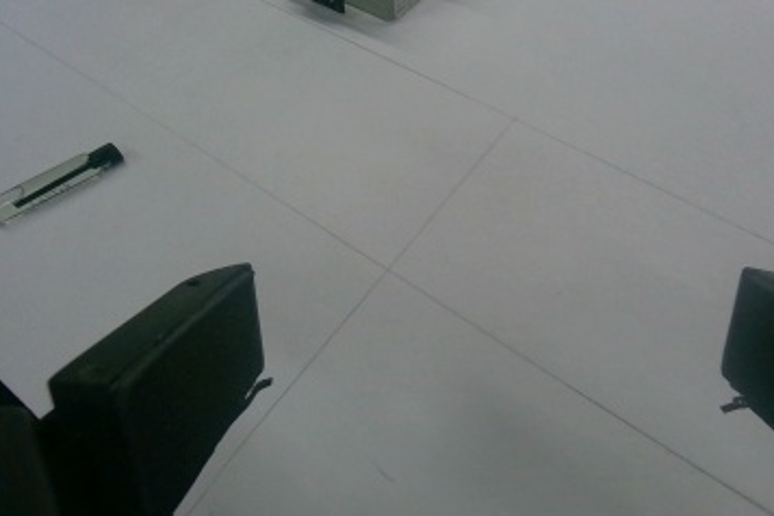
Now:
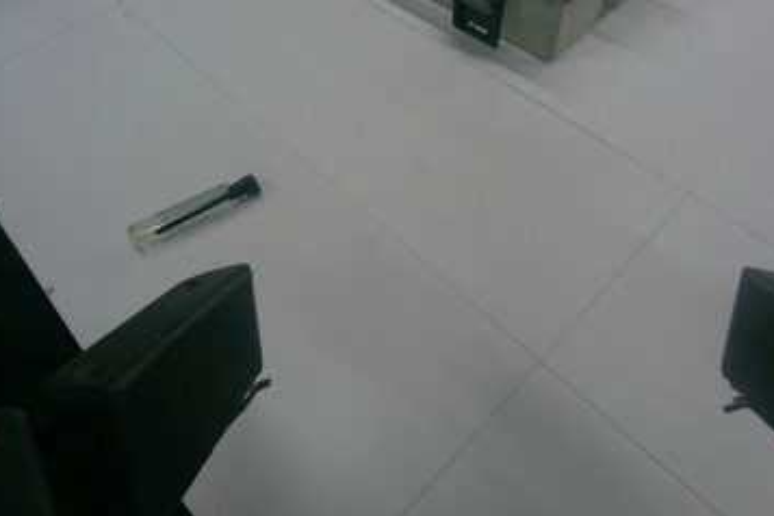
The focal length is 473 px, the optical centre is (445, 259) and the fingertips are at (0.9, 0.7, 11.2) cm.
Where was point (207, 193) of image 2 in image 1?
[66, 164]
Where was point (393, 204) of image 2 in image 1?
[253, 157]
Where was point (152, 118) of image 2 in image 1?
[5, 102]
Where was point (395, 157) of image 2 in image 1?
[253, 116]
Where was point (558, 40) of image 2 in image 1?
[396, 3]
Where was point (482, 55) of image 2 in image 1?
[331, 20]
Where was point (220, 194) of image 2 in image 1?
[80, 163]
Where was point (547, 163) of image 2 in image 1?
[392, 107]
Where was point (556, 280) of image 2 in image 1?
[400, 202]
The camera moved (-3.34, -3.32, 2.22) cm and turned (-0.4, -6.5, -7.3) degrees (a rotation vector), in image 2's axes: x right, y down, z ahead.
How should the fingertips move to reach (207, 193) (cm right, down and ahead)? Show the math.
Match in image 1: (66, 164)
Lens distortion: small
Without the rotation = (66, 164) rotated by (0.4, 6.5, 7.3) degrees = (160, 127)
Shift in y = 127 - 193 = -66 px
Pixels from centre = 127 - 259 = -132 px
Depth = (focal length * move down - pixels from centre * move ahead) / shift = (473 * (-3.32) - (-132) * 2.22) / (-66) = (-1570.36 - (-293.04)) / (-66) = -1277.32 / (-66) = 19.4 cm
Right of the camera = (x - centre x) * depth / focal length = (207 - 445) * 19.4 / 473 = -9.8 cm
Down from the camera = (y - centre y) * depth / focal length = (193 - 259) * 19.4 / 473 = -2.7 cm
Offset = (right, down, depth) - fingertips = (-9.8, -2.7, 19.4) - (0.9, 0.7, 11.2) = (-10.7, -3.4, 8.2) cm
Between the fingers? no
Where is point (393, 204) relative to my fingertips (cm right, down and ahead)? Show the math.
Match in image 1: (253, 157)
Lens distortion: small
Without the rotation = (253, 157) rotated by (0.4, 6.5, 7.3) degrees = (327, 138)
Shift in x = 327 - 393 = -66 px
Pixels from centre = 327 - 445 = -118 px
Depth = (focal length * move right - pixels from centre * move ahead) / shift = (473 * (-3.34) - (-118) * 2.22) / (-66) = (-1579.82 - (-261.96)) / (-66) = -1317.86 / (-66) = 20.0 cm
Right of the camera = (x - centre x) * depth / focal length = (393 - 445) * 20.0 / 473 = -2.2 cm
Down from the camera = (y - centre y) * depth / focal length = (204 - 259) * 20.0 / 473 = -2.3 cm
Offset = (right, down, depth) - fingertips = (-2.2, -2.3, 20.0) - (0.9, 0.7, 11.2) = (-3.1, -3.0, 8.8) cm
Between the fingers? no
